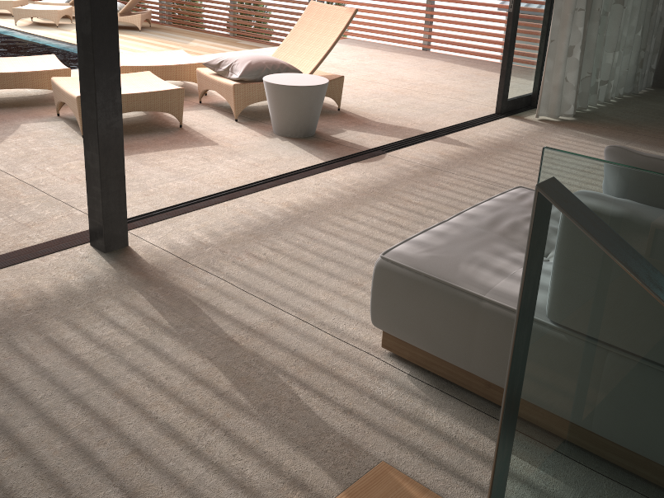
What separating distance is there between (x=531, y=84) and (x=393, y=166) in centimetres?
243

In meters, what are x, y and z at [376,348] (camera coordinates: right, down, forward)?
(0.16, 0.35, 2.61)

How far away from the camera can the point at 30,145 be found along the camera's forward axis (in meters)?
4.68

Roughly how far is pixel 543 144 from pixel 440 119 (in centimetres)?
95

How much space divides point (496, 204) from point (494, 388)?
0.82 m

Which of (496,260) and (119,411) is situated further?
(496,260)

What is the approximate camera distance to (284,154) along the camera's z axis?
4.78 m

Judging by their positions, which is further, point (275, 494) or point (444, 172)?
point (444, 172)

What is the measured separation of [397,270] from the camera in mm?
2391

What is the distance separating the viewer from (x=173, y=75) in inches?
239

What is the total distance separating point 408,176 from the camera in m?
4.41

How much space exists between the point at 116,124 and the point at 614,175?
2.21 metres

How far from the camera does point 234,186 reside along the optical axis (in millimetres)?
4150

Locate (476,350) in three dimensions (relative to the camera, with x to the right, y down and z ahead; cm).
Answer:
(44, 31, 226)

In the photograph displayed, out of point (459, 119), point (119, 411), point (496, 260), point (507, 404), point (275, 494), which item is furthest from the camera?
point (459, 119)

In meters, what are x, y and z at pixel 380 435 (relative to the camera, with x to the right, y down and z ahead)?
(0.14, 0.54, 2.18)

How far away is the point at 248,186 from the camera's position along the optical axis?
4095 mm

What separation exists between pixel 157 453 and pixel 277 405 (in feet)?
1.30

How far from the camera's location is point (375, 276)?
246cm

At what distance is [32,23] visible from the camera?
12195 mm

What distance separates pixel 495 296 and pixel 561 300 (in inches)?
25.1

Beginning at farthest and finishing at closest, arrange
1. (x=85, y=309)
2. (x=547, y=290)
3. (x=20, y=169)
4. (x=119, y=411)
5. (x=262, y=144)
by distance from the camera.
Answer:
(x=262, y=144)
(x=20, y=169)
(x=85, y=309)
(x=119, y=411)
(x=547, y=290)

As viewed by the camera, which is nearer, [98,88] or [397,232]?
[98,88]
